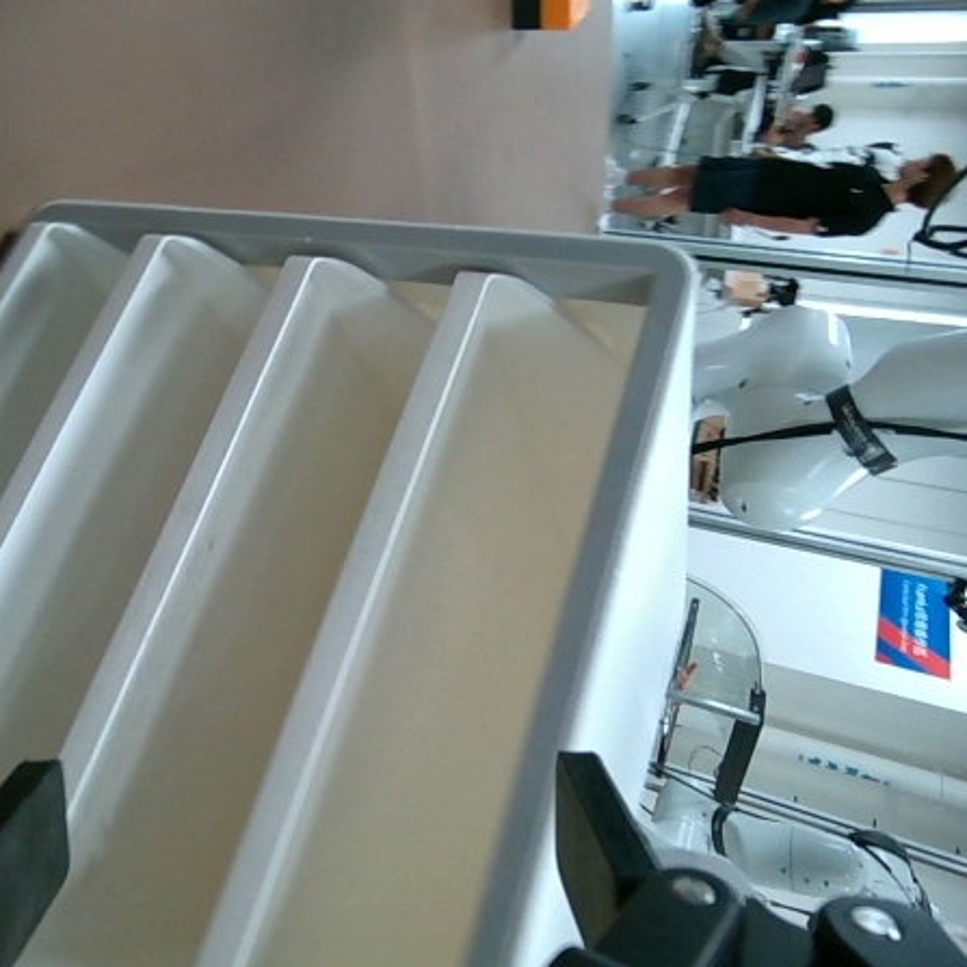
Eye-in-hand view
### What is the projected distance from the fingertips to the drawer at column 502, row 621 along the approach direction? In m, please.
0.093 m

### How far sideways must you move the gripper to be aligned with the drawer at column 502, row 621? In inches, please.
right by 2.0 in

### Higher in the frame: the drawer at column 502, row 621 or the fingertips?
the drawer at column 502, row 621

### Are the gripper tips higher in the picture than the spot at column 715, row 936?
yes

